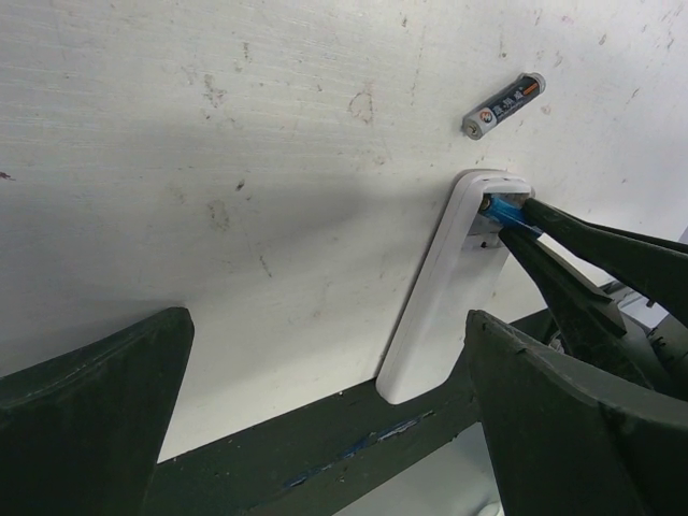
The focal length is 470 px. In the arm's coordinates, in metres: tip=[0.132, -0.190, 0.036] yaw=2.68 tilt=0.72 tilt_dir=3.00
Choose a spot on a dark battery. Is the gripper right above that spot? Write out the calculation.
Dark battery: pixel (500, 106)
Where the gripper would land: (274, 270)
Error right in the picture: about 0.107 m
Error up in the picture: about 0.037 m
Picture right, in the arm's axes = (cos(yaw), sin(yaw)) = (cos(2.68), sin(2.68)) = (-0.895, 0.445)
Picture up, in the arm's axes = (-sin(yaw), cos(yaw)) = (-0.445, -0.895)
Move = error right * picture right + error up * picture up = 0.107 * (-0.895, 0.445) + 0.037 * (-0.445, -0.895) = (-0.112, 0.014) m
Target = tip + move = (0.132, -0.190) + (-0.112, 0.014) = (0.020, -0.176) m
Distance to move = sqrt((-0.112)^2 + 0.014^2) = 0.113 m
Lined up (within 0.02 m)? 0.113 >= 0.02, so no
